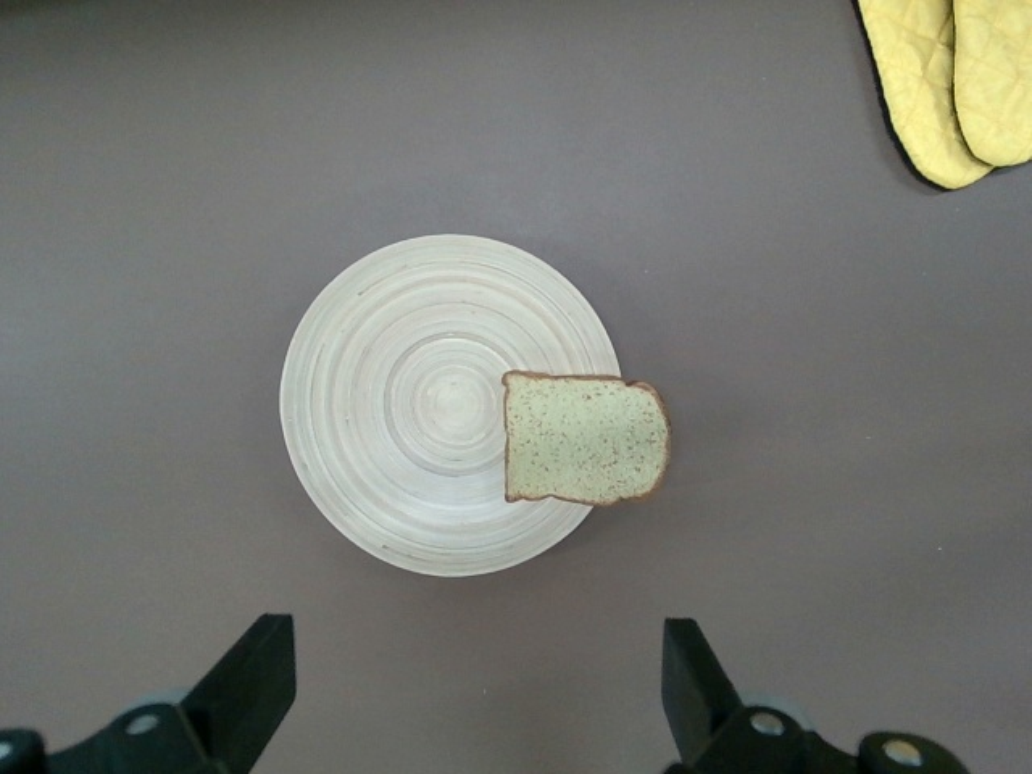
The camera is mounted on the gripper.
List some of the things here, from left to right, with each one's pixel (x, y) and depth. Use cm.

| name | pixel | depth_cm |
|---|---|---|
| white round plate | [392, 389] | 56.8 |
| bread slice | [582, 439] | 52.8 |
| yellow oven mitt | [910, 41] | 51.6 |

